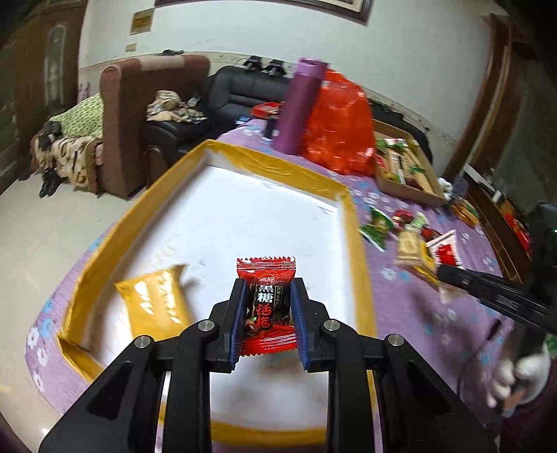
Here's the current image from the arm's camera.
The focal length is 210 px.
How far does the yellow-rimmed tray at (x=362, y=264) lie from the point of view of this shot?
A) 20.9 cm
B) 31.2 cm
A

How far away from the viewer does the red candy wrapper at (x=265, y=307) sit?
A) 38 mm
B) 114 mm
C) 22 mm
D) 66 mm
B

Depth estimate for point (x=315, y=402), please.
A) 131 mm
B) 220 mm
A

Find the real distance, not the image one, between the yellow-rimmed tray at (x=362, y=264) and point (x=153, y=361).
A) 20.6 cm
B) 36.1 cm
A

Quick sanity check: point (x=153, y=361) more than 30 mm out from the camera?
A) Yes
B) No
A

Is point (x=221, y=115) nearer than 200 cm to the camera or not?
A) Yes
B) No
A

